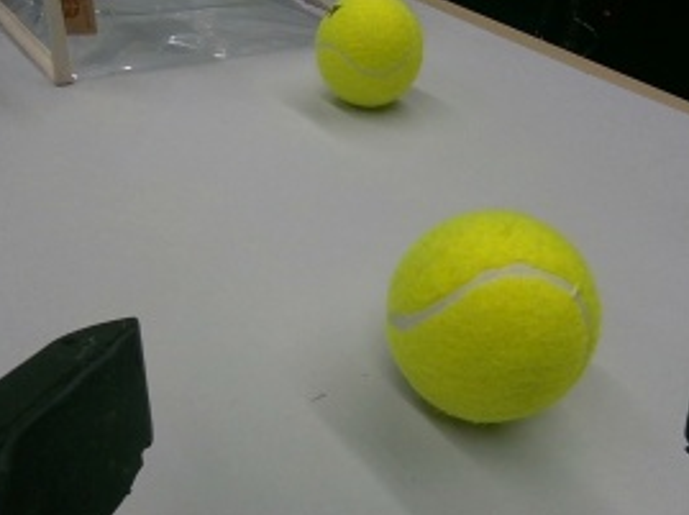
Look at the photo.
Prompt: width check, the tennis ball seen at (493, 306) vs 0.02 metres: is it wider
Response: Yes

